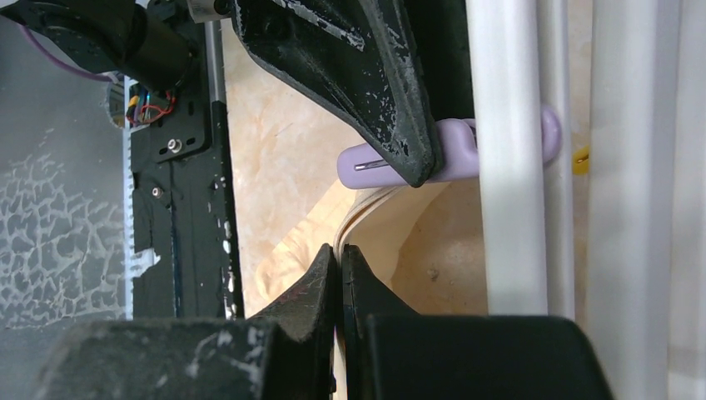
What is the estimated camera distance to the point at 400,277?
0.266 metres

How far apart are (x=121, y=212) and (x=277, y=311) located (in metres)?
0.367

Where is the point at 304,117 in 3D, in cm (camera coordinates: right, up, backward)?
(-4.3, 7.5, -31.9)

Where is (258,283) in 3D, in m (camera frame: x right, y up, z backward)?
(-0.077, -0.066, -0.291)

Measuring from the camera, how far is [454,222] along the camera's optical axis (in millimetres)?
259

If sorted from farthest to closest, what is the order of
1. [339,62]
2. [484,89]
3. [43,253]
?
[43,253]
[339,62]
[484,89]

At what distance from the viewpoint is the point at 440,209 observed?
26.3 cm

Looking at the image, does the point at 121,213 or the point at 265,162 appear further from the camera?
the point at 121,213

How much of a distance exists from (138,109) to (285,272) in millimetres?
258

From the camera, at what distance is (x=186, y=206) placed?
34.6cm

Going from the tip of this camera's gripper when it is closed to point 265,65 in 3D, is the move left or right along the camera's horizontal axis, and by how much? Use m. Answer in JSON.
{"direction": "left", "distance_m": 0.024}

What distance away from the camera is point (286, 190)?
31.3 cm

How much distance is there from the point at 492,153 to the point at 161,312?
347 millimetres

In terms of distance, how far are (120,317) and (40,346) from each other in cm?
11.8

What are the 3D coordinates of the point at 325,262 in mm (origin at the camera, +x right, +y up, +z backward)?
(-9, -20, -120)

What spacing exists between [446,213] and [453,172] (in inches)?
7.09

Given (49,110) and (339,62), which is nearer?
(339,62)

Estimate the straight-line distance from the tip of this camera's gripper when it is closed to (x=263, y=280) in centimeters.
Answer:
16.0

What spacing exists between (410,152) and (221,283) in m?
0.281

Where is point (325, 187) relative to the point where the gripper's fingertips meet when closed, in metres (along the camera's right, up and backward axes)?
(-0.020, 0.033, -0.152)

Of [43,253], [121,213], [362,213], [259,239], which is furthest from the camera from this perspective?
[43,253]

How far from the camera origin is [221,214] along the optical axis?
33.2 centimetres

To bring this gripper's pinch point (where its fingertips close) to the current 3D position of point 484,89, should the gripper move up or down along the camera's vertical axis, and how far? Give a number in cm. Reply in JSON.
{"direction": "up", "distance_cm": 4.4}

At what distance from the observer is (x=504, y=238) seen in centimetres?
7.6

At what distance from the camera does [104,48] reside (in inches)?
11.04

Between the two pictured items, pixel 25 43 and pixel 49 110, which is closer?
pixel 49 110

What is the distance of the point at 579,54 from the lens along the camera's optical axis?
0.809 feet
